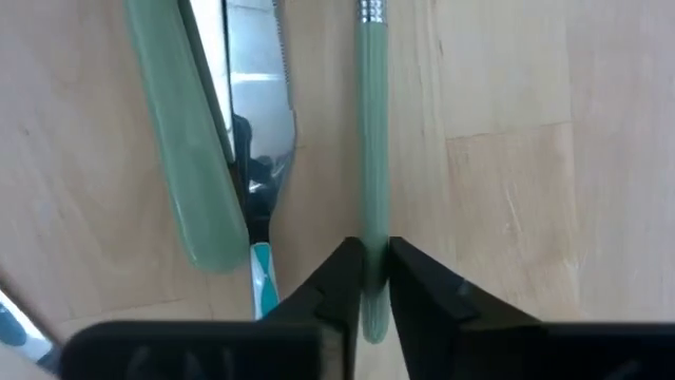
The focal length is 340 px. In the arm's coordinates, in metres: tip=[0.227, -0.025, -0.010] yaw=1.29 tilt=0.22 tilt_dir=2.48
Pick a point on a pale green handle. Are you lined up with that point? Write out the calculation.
Pale green handle: pixel (371, 201)
Where the gripper would land: (371, 249)
Error right in the image ≈ -0.002 m
Error up in the image ≈ 0.017 m
Image right, in the arm's axes = (cos(yaw), sin(yaw)) = (cos(1.29), sin(1.29)) = (0.277, 0.961)
Image up, in the arm's axes = (-sin(yaw), cos(yaw)) = (-0.961, 0.277)
Move = error right × image right + error up × image up = -0.002 × (0.277, 0.961) + 0.017 × (-0.961, 0.277) = (-0.017, 0.003) m
Goal = tip + move = (0.227, -0.025) + (-0.017, 0.003) = (0.210, -0.022) m
Distance to move = √((-0.017)² + 0.003²) = 0.017 m
Lined up (within 0.02 m)? 0.017 < 0.02, so yes
